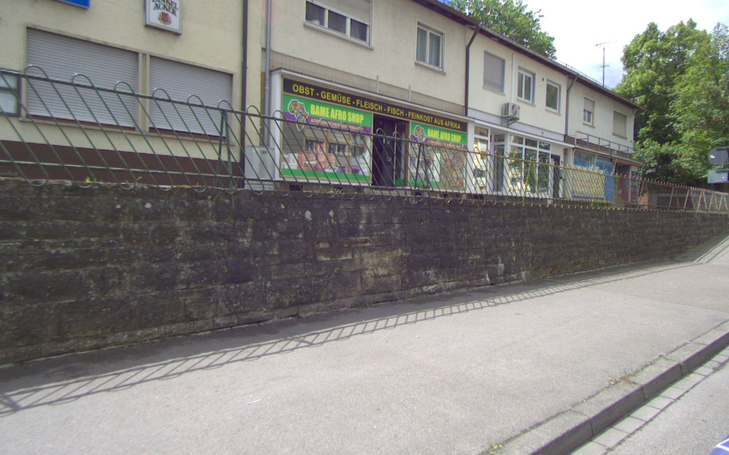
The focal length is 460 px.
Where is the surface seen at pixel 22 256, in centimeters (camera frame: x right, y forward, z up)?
(-278, 375, -23)

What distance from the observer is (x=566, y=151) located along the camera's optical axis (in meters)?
22.7

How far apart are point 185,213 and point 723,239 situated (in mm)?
21707

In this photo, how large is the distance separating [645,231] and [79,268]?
14.6 m

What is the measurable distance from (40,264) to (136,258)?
0.75 meters

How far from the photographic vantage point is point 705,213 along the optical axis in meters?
19.0

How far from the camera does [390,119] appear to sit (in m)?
14.5

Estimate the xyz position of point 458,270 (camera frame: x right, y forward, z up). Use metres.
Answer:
(1.55, 7.65, -0.68)

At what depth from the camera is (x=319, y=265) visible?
5744 millimetres

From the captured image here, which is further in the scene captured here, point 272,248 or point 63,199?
point 272,248

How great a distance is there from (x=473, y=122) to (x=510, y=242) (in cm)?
892

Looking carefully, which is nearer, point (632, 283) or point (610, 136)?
point (632, 283)

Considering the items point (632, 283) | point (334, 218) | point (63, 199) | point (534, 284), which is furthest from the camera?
point (632, 283)

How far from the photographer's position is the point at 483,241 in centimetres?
817

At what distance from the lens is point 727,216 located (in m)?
21.7

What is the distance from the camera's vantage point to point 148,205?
4465 mm

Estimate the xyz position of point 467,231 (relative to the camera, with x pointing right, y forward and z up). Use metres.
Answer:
(1.77, 7.97, -0.06)

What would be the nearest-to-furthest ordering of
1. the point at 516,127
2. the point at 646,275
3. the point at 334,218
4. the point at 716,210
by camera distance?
1. the point at 334,218
2. the point at 646,275
3. the point at 516,127
4. the point at 716,210

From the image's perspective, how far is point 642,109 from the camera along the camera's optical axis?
33452mm

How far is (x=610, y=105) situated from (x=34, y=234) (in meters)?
28.8

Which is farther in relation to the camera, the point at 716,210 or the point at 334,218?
the point at 716,210

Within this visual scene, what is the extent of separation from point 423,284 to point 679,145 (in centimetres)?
3140

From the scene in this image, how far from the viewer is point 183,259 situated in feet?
15.2
